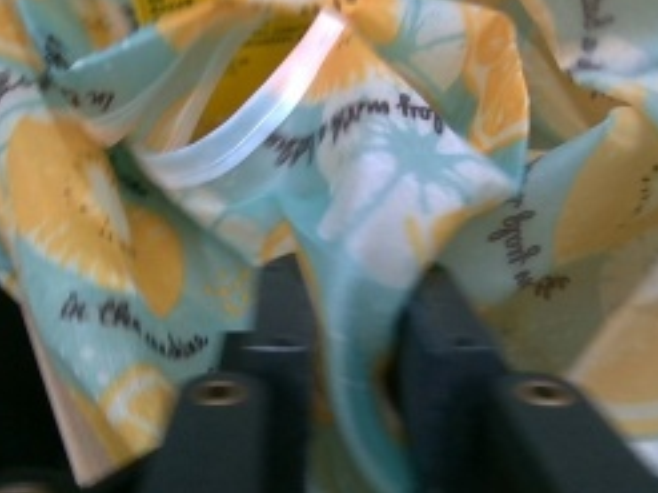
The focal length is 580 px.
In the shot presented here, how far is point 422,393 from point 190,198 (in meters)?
0.07

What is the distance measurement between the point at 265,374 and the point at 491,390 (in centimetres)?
2.9

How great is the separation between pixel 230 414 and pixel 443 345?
3.0 cm

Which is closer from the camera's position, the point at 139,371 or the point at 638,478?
the point at 638,478

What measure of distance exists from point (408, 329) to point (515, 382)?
1.9 cm

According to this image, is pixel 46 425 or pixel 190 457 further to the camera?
pixel 46 425

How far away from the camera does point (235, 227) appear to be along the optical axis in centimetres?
12.8

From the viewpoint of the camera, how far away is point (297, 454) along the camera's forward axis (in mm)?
78

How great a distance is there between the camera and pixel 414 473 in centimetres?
8.5

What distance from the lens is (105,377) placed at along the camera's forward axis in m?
0.10

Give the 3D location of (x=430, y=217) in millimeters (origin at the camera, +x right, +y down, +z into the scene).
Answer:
(17, -5, 99)

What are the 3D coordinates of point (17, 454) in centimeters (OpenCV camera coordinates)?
(-10.8, 7.2, 19.1)

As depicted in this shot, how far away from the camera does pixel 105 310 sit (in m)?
0.11

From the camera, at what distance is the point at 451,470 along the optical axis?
0.262ft

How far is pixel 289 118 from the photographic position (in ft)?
0.40

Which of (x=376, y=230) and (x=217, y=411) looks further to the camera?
(x=376, y=230)

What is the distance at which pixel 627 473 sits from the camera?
0.06 metres
